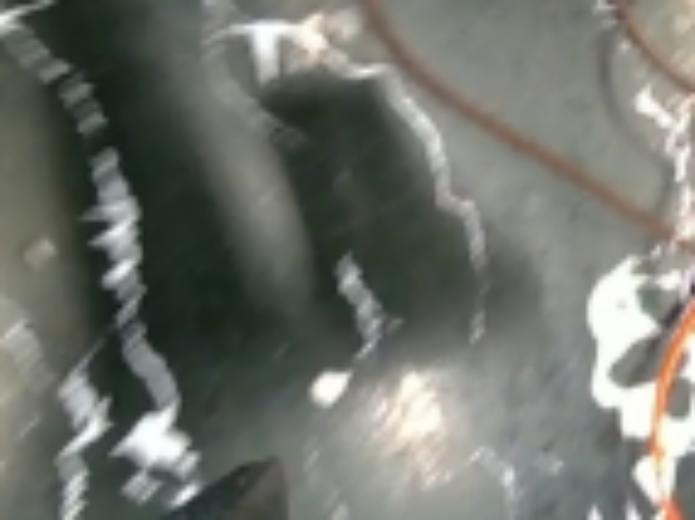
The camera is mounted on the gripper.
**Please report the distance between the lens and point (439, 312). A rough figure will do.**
19 centimeters

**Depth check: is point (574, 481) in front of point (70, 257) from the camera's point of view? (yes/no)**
No

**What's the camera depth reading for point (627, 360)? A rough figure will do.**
19 centimeters

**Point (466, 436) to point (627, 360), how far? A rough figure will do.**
3 centimeters

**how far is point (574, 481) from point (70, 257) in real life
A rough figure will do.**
10 centimeters

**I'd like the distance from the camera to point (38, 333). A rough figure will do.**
17 centimeters

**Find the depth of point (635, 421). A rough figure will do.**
20 centimeters

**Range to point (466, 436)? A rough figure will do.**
19 centimeters

